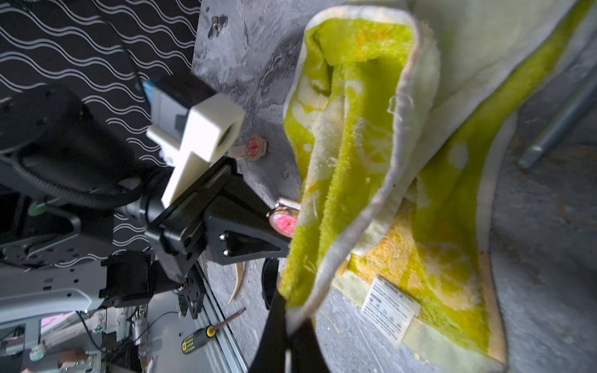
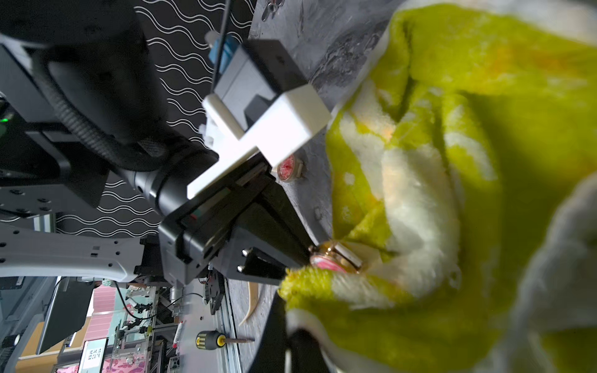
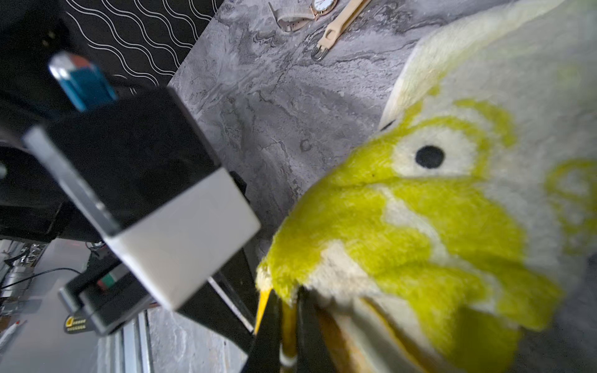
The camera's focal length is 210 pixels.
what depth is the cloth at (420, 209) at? 8.6 cm.
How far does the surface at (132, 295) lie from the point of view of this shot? 9.8 cm.
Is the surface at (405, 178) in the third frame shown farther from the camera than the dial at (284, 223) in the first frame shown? No.
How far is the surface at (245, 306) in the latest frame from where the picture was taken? 11.8 cm.
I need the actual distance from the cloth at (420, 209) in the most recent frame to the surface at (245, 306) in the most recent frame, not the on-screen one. 10.1 cm.
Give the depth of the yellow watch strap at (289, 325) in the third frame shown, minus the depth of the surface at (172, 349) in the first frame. -44.3 cm.
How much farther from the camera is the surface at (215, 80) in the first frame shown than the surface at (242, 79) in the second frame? 34.3 cm.
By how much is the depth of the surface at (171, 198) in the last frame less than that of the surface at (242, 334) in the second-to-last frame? 25.2 cm.
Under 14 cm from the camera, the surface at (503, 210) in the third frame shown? Yes.
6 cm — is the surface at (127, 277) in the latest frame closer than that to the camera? No.
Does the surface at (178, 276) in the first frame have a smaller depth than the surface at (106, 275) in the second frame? Yes.
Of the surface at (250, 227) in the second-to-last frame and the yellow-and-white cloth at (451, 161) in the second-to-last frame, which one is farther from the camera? The surface at (250, 227) in the second-to-last frame.
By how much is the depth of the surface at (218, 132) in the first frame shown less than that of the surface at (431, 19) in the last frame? 4.0 cm.
